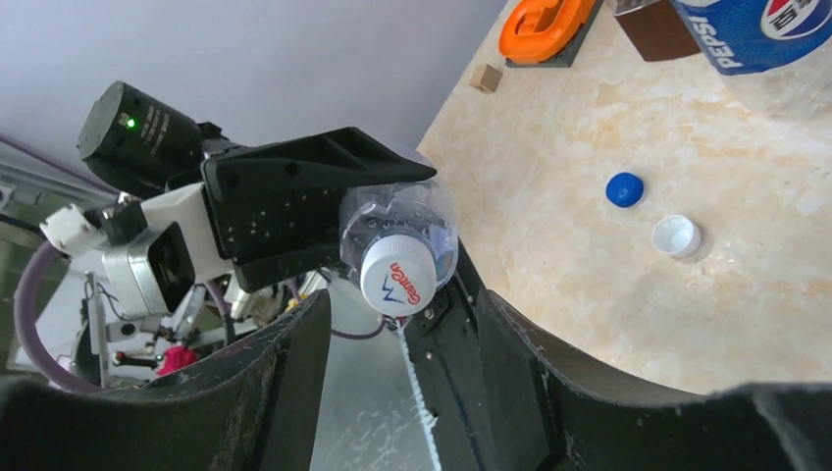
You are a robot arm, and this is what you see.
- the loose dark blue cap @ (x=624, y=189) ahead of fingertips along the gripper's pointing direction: 191 mm
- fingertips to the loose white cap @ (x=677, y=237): 274 mm
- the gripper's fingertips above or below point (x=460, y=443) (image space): above
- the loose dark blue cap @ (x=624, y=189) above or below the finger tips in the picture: above
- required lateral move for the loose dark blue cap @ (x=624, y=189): right
